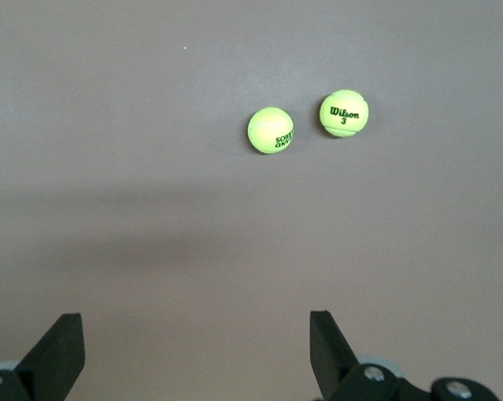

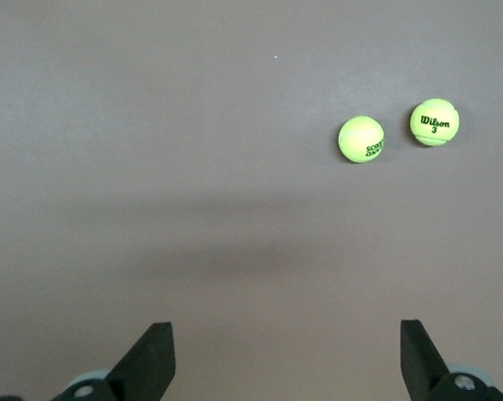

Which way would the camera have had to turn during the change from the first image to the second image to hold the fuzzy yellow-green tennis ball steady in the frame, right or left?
Right
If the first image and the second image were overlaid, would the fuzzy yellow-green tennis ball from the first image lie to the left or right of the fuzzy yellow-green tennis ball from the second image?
Left
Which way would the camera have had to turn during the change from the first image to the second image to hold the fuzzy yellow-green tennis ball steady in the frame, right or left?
Right
